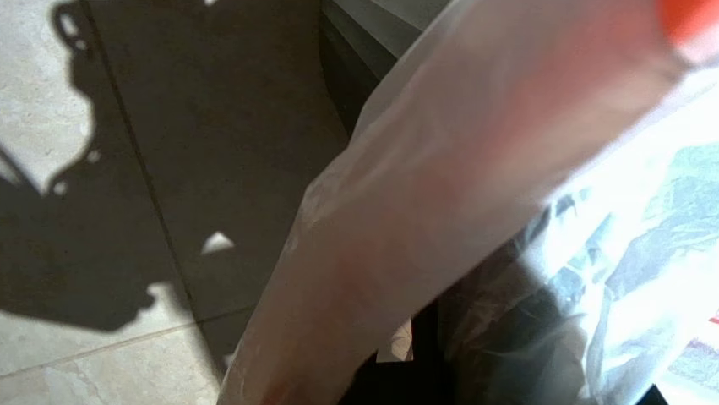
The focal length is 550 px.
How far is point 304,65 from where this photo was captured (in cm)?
38.2

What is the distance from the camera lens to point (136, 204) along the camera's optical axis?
0.39m

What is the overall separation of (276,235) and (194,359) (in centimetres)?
11.6

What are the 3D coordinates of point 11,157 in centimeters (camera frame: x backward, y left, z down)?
(-36.3, 21.8, -2.8)

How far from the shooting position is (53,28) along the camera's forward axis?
0.35m

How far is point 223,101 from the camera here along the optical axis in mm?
377

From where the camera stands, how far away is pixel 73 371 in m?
0.41

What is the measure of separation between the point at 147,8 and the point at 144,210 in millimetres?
131

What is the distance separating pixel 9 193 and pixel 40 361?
12.4cm

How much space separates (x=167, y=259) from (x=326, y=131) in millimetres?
145

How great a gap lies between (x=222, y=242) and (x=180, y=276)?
3.9 cm

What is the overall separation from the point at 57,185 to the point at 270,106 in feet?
0.48

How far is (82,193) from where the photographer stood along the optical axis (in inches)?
14.85

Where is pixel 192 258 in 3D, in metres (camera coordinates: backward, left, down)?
(-0.403, 0.119, 0.040)

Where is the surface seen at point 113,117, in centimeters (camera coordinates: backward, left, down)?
(-36.8, 15.7, -5.4)

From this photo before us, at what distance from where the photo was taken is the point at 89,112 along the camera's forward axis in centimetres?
36.4

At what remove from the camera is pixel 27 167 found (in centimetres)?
36.6

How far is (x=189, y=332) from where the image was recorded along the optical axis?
0.42 meters
